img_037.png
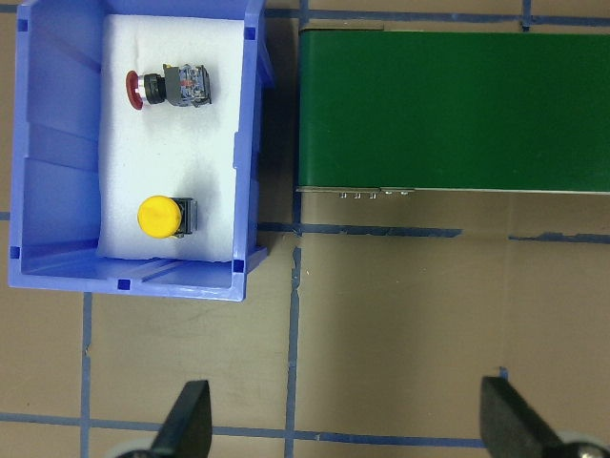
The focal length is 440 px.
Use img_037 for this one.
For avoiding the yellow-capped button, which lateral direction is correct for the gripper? Right
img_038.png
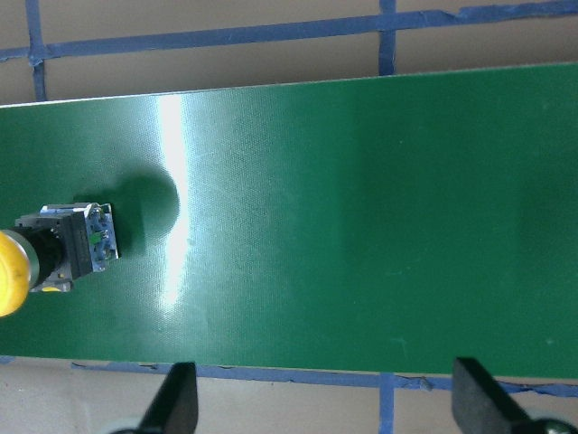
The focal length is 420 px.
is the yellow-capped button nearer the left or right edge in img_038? Left
